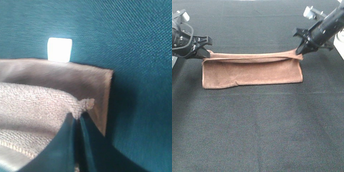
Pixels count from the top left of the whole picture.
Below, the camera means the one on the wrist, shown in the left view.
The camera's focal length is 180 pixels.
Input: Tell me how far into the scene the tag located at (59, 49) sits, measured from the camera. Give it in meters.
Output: 0.189 m.
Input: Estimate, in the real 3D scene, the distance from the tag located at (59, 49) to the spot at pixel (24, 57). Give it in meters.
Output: 0.050 m.
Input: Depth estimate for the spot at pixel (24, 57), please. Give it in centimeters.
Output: 21.0 cm.
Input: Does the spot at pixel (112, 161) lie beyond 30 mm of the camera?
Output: Yes.
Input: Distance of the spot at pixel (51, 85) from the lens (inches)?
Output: 7.4 in.
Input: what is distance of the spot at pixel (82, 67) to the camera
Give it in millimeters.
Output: 178 mm.
